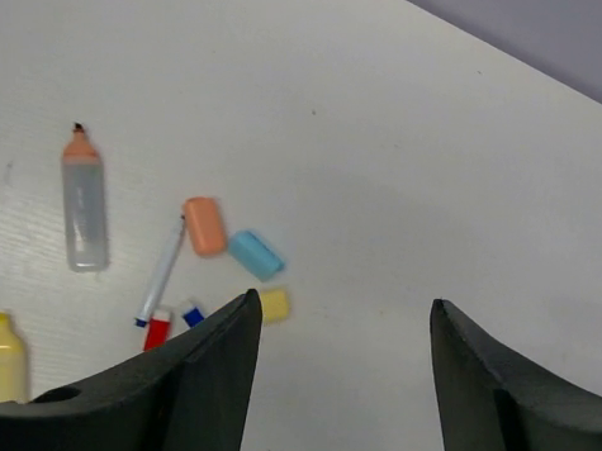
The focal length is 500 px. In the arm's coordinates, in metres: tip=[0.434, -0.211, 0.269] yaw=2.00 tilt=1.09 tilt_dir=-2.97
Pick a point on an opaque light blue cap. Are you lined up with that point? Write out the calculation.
Opaque light blue cap: pixel (247, 248)
Spot straight below the gripper: (213, 316)
Error right in the picture ~ 0.019 m
Error up in the picture ~ 0.051 m
Picture right, in the arm's axes = (cos(yaw), sin(yaw)) = (cos(2.00), sin(2.00)) = (-0.416, 0.909)
Picture up, in the arm's axes = (-sin(yaw), cos(yaw)) = (-0.909, -0.416)
Move = error right * picture right + error up * picture up = 0.019 * (-0.416, 0.909) + 0.051 * (-0.909, -0.416) = (-0.054, -0.004) m
Target = tip + move = (0.434, -0.211) + (-0.054, -0.004) = (0.380, -0.215) m
Distance to move = sqrt((-0.054)**2 + (-0.004)**2) = 0.054 m
Lined up (within 0.02 m)? 0.054 >= 0.02, so no
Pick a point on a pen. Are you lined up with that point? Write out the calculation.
Pen: pixel (166, 261)
Spot straight below the gripper: (213, 316)
Error right in the picture ~ -0.037 m
Error up in the picture ~ 0.039 m
Picture right, in the arm's axes = (cos(yaw), sin(yaw)) = (cos(2.00), sin(2.00)) = (-0.416, 0.909)
Picture up, in the arm's axes = (-sin(yaw), cos(yaw)) = (-0.909, -0.416)
Move = error right * picture right + error up * picture up = -0.037 * (-0.416, 0.909) + 0.039 * (-0.909, -0.416) = (-0.020, -0.050) m
Target = tip + move = (0.434, -0.211) + (-0.020, -0.050) = (0.414, -0.261) m
Distance to move = sqrt((-0.020)**2 + (-0.050)**2) = 0.054 m
Lined up (within 0.02 m)? 0.054 >= 0.02, so no
